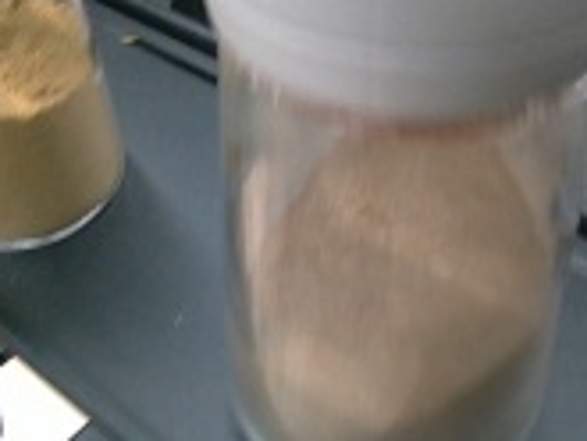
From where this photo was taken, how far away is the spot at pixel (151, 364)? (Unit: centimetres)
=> 18.8
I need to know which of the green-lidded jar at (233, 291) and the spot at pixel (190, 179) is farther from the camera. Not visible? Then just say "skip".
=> skip
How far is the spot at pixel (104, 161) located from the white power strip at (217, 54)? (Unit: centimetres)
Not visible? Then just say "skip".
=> skip
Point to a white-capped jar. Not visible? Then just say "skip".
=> (396, 300)
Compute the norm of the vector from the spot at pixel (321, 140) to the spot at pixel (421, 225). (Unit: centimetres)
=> 2.0
